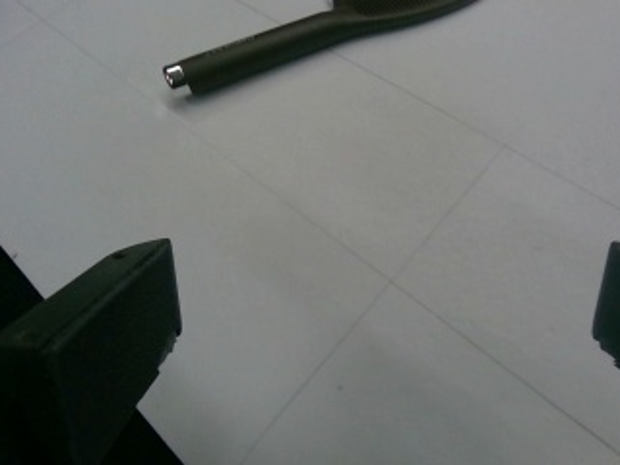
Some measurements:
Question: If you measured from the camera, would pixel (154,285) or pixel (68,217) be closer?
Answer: pixel (154,285)

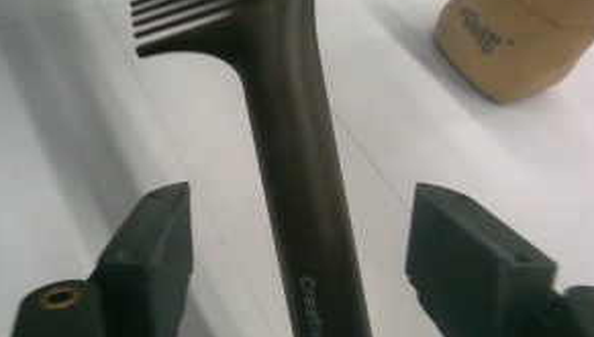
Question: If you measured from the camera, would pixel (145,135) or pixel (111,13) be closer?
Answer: pixel (145,135)

